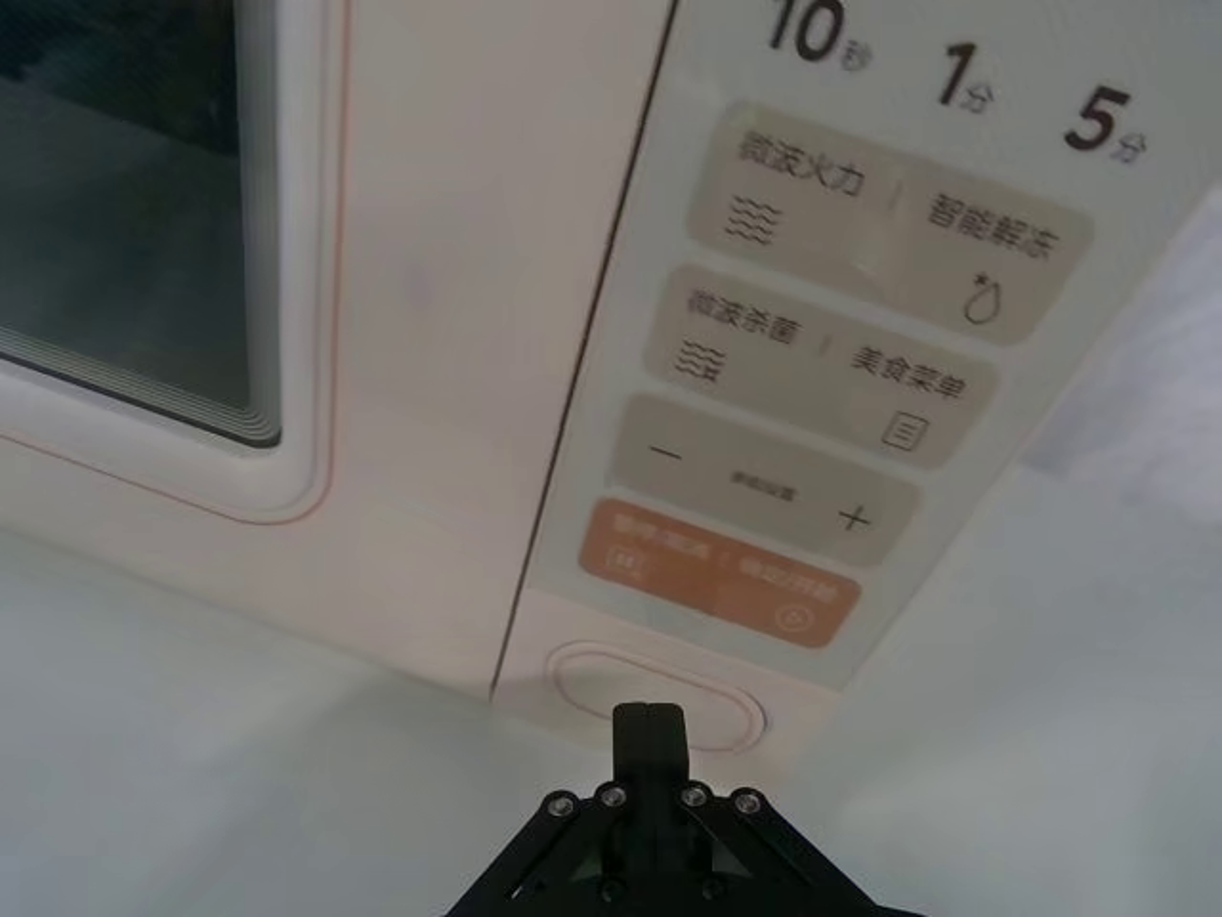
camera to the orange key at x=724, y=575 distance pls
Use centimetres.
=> 16.1 cm
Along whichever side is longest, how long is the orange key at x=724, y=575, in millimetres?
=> 58 mm
